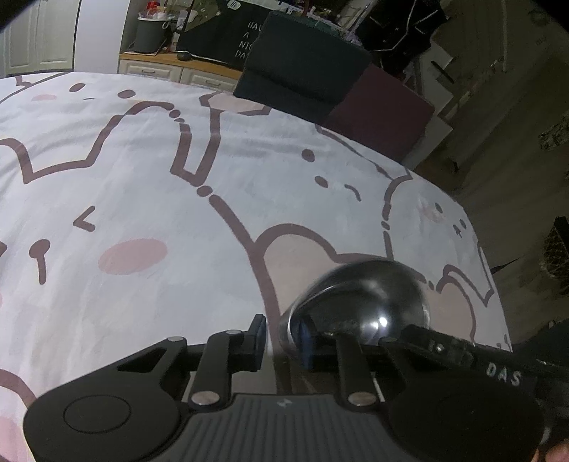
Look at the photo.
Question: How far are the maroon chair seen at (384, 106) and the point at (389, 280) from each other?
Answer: 171.7 centimeters

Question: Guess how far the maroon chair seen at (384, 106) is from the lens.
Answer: 144.3 centimeters

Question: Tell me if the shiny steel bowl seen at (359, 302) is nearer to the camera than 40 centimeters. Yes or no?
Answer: yes

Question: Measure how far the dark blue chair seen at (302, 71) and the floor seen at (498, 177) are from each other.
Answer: 230.5 centimeters

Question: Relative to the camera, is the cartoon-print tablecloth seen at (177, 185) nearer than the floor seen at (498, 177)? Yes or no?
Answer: yes

